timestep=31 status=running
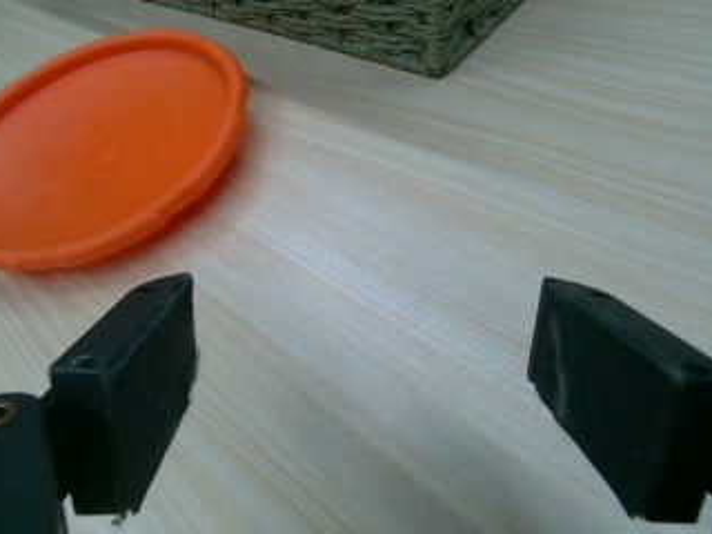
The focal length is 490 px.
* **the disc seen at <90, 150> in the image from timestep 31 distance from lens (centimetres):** 22.8
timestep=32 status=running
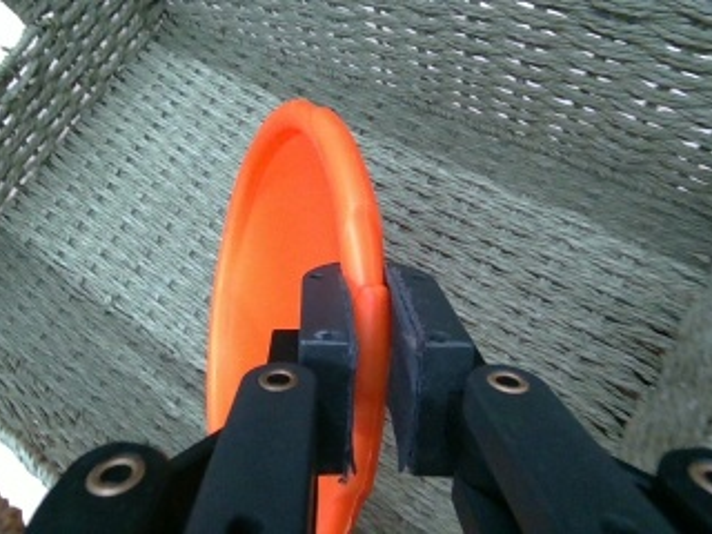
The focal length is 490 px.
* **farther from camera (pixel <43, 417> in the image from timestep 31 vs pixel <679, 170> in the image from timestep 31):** pixel <679, 170> in the image from timestep 31
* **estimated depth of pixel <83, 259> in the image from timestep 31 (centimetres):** 17.7
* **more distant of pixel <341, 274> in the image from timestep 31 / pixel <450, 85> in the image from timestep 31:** pixel <450, 85> in the image from timestep 31
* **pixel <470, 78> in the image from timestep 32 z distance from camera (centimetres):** 24.5
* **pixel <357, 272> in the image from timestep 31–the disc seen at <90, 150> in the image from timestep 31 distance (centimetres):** 15.6
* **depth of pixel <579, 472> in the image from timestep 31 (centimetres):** 12.4
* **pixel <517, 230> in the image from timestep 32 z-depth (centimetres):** 25.1
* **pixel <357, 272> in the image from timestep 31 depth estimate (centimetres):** 16.9
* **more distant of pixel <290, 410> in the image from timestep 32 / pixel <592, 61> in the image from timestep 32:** pixel <592, 61> in the image from timestep 32
